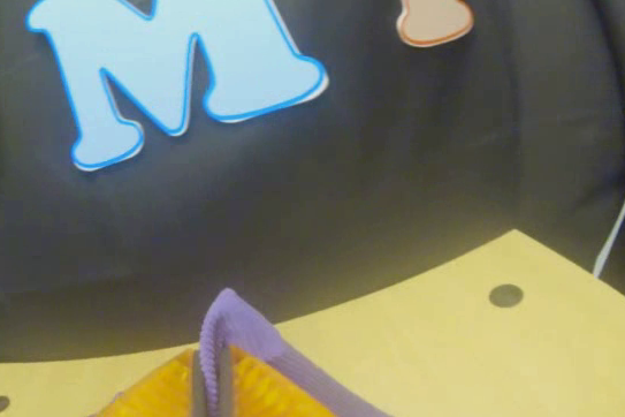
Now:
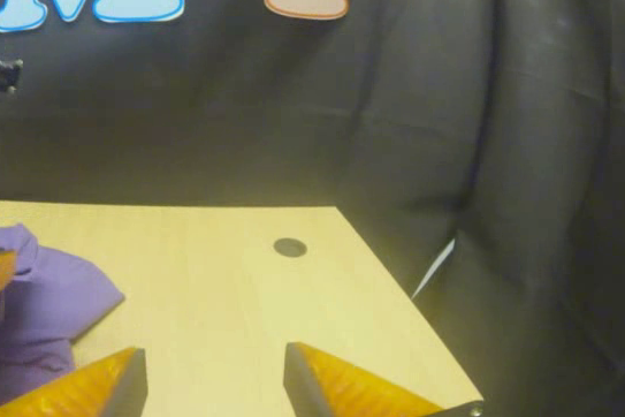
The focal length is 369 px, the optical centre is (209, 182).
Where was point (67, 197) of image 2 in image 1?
hidden
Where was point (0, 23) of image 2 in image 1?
[83, 160]
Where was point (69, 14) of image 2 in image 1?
[175, 125]
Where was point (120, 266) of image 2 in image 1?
[369, 391]
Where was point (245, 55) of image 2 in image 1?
[404, 107]
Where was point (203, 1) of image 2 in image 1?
[339, 58]
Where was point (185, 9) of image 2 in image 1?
[328, 76]
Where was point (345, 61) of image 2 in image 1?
[491, 77]
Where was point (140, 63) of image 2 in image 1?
[295, 155]
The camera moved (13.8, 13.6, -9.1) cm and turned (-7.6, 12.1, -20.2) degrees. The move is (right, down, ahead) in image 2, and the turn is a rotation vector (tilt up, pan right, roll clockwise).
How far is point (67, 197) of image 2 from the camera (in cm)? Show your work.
Match in image 1: hidden, so can't triangulate
Depth by eye ≈ 64.6 cm
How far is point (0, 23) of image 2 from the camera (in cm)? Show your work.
Match in image 1: (83, 160)
Lens distortion: too large to triangulate
Depth by eye ≈ 51.3 cm
